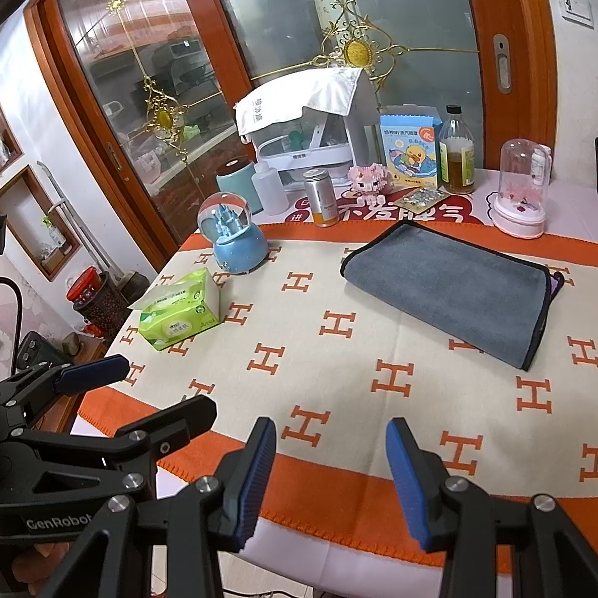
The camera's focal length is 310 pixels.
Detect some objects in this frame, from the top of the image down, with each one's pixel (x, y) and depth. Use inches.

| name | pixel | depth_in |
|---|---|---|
| white towel | [332, 90] | 18.7 |
| blue duck box | [410, 134] | 20.6 |
| brown liquid bottle | [456, 146] | 19.1 |
| white plastic bottle | [541, 156] | 13.4 |
| pink figurine | [371, 182] | 22.4 |
| white plastic bottle | [268, 183] | 24.1 |
| silver beverage can | [320, 196] | 21.2 |
| pink glass dome lamp | [519, 211] | 16.9 |
| blue snow globe | [224, 219] | 19.4 |
| red plastic container | [89, 282] | 44.7 |
| gray cloth | [497, 303] | 14.7 |
| green tissue pack | [171, 314] | 17.4 |

